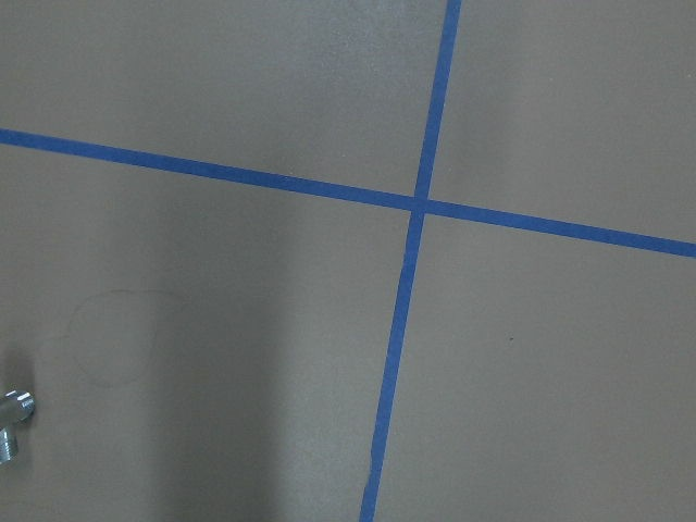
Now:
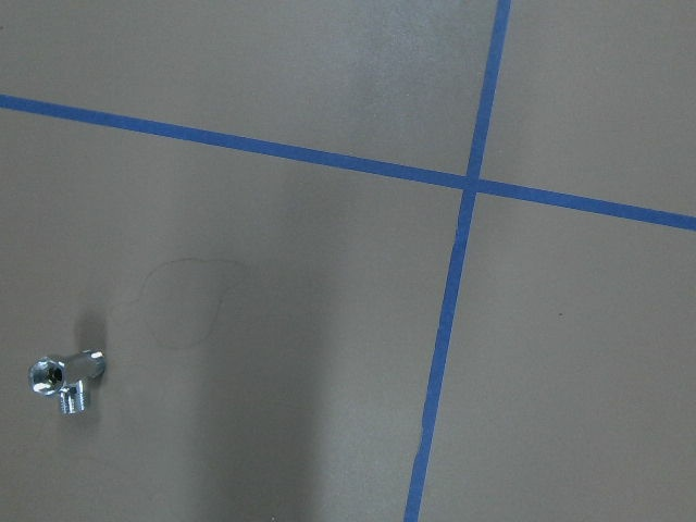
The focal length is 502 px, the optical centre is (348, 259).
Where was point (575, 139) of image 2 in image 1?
[528, 156]
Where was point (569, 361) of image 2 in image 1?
[520, 386]
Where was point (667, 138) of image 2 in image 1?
[621, 154]
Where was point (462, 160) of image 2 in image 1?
[410, 179]
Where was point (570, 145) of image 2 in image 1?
[522, 162]
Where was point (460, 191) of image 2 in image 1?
[408, 213]
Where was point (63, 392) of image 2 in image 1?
out of view
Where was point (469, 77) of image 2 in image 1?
[416, 90]
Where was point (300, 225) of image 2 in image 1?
[239, 252]
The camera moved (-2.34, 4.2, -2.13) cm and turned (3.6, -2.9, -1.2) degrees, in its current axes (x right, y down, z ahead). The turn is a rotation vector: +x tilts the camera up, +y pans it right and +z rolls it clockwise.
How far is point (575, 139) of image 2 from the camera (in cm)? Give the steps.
Match in image 1: (528, 156)
Lens distortion: small
Corrected for the turn = (528, 156) rotated by (-3.6, 2.9, 1.2) degrees = (557, 191)
Parallax in y = 191 - 139 = 52 px
Pixels from centre = 191 - 259 = -68 px
Depth = (focal length * move down - pixels from centre * move ahead) / parallax = (502 * 4.2 - (-68) * (-2.13)) / 52 = (2108.4 - 144.84) / 52 = 1963.56 / 52 = 37.8 cm
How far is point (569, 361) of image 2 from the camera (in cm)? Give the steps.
Match in image 1: (520, 386)
Lens distortion: small
Corrected for the turn = (520, 386) rotated by (-3.6, 2.9, 1.2) degrees = (549, 427)
Parallax in y = 427 - 361 = 66 px
Pixels from centre = 427 - 259 = 168 px
Depth = (focal length * move down - pixels from centre * move ahead) / parallax = (502 * 4.2 - 168 * (-2.13)) / 66 = (2108.4 - (-357.84)) / 66 = 2466.24 / 66 = 37.4 cm
